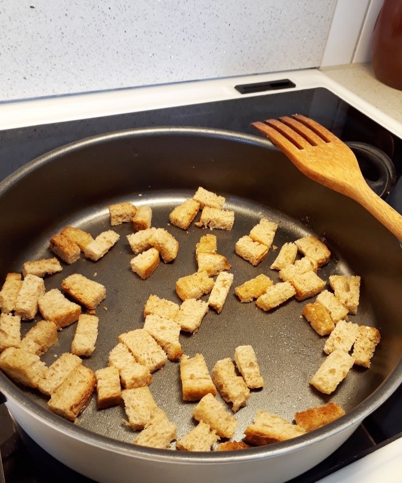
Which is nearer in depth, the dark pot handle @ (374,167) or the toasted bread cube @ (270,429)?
Of the dark pot handle @ (374,167) and the toasted bread cube @ (270,429), the camera is closer to the toasted bread cube.
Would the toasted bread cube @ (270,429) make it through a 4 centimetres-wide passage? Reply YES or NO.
YES
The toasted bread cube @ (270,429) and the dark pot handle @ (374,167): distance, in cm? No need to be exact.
Straight-line distance, the toasted bread cube @ (270,429) to the dark pot handle @ (374,167): 23 centimetres.
